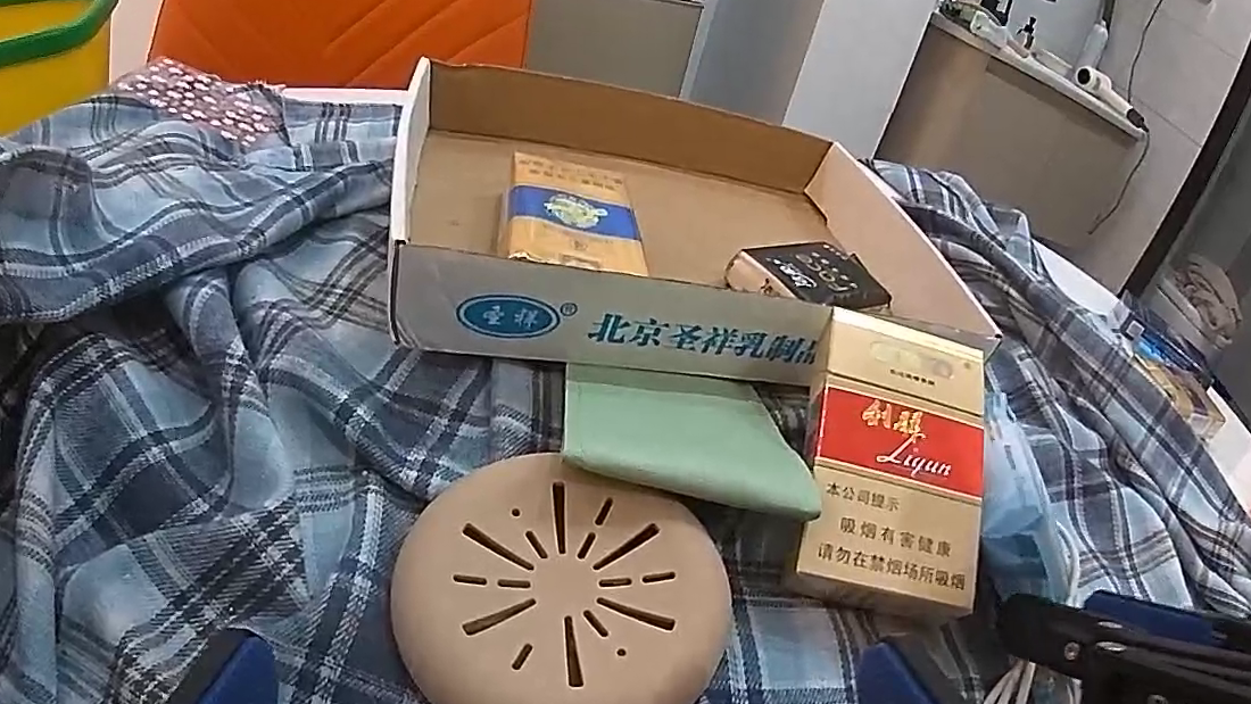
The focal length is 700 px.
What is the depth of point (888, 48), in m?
1.06
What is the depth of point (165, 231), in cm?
20.0
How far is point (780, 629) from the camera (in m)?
0.18
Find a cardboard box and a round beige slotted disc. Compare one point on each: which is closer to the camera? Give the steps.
Cardboard box: at (896, 397), depth ≈ 19.3 cm
Round beige slotted disc: at (555, 602), depth ≈ 15.8 cm
Compare the depths: 15.8 < 19.3
Closer: round beige slotted disc
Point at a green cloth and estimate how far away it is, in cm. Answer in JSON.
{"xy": [676, 432], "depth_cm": 19.0}
